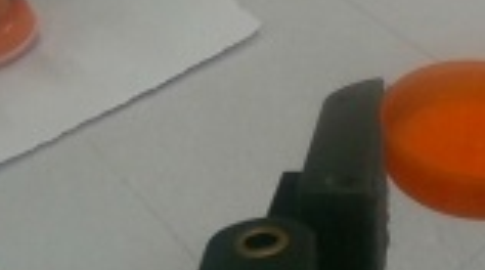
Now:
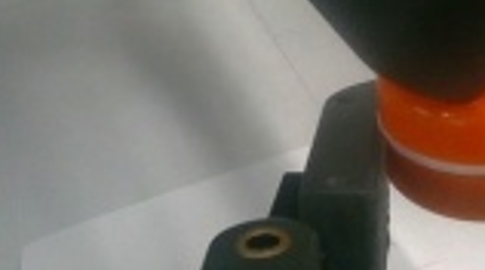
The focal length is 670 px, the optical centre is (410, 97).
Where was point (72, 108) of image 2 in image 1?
out of view
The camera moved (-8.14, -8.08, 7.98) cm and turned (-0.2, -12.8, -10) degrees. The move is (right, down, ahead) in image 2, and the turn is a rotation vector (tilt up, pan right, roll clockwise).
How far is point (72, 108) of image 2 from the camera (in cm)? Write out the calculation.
In image 1: out of view, so can't triangulate
Estimated depth ≈ 18.0 cm
